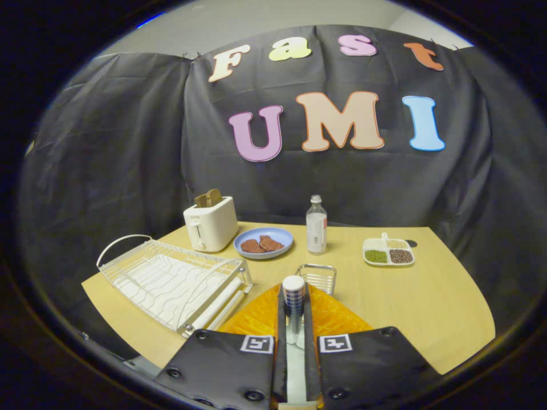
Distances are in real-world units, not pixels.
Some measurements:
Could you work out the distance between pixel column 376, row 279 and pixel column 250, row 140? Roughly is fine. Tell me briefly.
My estimate is 83 centimeters.

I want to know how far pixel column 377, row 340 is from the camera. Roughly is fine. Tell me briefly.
Close to 5 centimeters.

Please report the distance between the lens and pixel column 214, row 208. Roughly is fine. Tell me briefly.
Maybe 61 centimeters.

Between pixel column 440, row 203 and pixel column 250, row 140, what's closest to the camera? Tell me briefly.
Pixel column 440, row 203 is nearer.

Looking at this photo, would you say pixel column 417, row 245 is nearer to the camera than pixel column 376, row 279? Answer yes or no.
no

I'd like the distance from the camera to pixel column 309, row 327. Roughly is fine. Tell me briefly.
It's about 7 centimeters away.

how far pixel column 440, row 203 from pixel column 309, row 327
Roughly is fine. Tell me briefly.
86 centimeters

